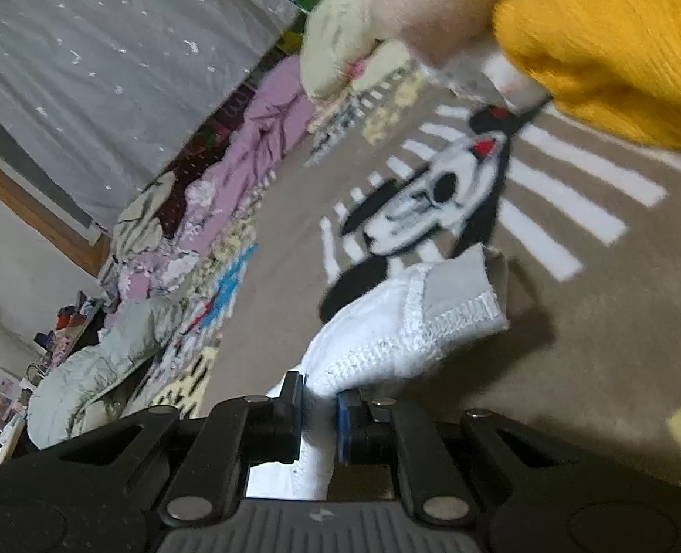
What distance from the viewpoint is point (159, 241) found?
4.198ft

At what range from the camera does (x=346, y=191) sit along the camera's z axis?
445 millimetres

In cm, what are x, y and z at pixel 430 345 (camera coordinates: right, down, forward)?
(2.4, 1.8, 11.4)

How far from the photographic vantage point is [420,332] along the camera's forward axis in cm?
11.6

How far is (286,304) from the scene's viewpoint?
1.219ft

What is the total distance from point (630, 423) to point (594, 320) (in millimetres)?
41

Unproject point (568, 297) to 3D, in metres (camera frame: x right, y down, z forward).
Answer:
(0.083, 0.008, 0.143)

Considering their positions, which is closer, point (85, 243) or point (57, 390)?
point (57, 390)

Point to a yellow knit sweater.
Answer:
(675, 17)

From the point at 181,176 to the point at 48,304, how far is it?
1.06 metres

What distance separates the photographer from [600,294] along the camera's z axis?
131mm

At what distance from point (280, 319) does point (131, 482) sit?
30.1 centimetres

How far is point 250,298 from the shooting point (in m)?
0.48

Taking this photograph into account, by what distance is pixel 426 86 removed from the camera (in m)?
0.46

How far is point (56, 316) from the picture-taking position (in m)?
1.83

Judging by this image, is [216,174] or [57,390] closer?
[57,390]

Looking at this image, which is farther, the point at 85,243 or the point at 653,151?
the point at 85,243

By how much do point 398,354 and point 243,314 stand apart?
365 millimetres
